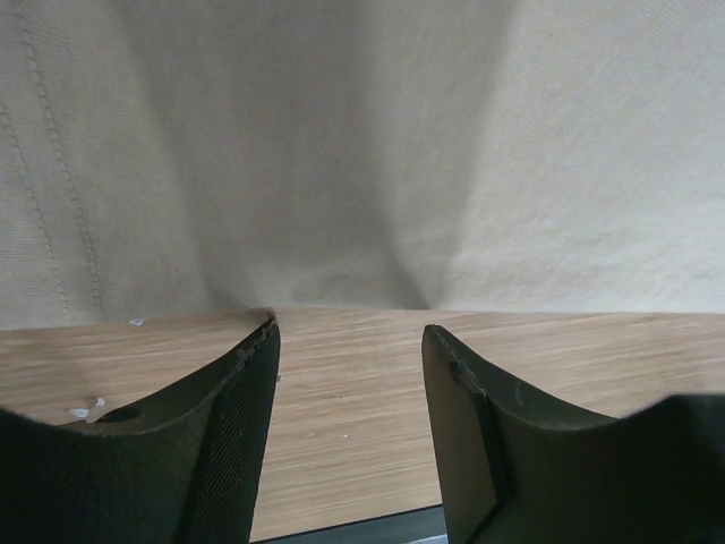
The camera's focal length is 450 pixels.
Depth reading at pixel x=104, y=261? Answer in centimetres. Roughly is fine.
11 centimeters.
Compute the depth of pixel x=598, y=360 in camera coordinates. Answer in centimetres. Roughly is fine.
23 centimeters.
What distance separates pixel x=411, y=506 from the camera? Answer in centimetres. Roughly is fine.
38 centimeters.
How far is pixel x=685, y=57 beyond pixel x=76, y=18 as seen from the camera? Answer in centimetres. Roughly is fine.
3 centimeters.
